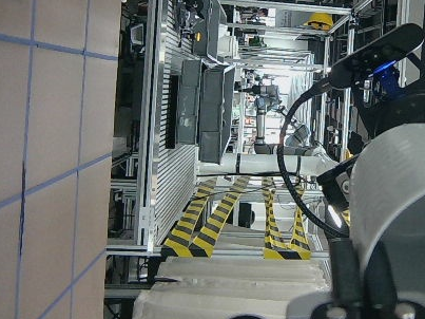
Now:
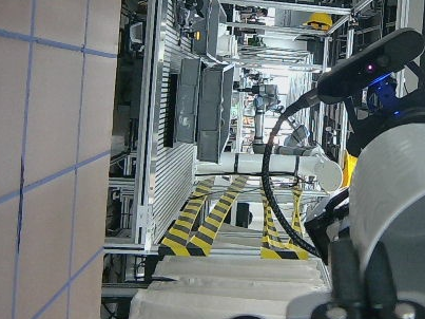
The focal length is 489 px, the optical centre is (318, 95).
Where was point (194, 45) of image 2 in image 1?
[195, 47]
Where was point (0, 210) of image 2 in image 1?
[2, 214]
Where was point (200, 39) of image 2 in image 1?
[201, 40]
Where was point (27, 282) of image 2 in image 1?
[30, 285]
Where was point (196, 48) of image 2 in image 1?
[197, 49]
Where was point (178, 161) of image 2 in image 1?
[180, 162]
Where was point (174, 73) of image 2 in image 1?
[175, 74]
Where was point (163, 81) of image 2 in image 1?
[164, 83]
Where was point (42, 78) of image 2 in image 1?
[43, 82]
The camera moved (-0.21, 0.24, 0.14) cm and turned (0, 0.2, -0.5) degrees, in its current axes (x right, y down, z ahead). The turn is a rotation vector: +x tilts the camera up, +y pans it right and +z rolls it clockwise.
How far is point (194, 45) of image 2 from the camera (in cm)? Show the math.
Match in image 1: (195, 47)
Lens distortion: small
With the camera's turn undone = (195, 47) rotated by (0, -0.2, 0.5) degrees = (194, 46)
Parallax in y = 46 - 45 = 1 px, too small to triangulate
Estimated depth ≈ 231.8 cm
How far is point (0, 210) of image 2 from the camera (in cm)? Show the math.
Match in image 1: (2, 214)
Lens distortion: small
With the camera's turn undone = (2, 214) rotated by (0, -0.2, 0.5) degrees = (-1, 211)
Parallax in x = -1 - 0 = -1 px, too small to triangulate
Estimated depth ≈ 71.6 cm
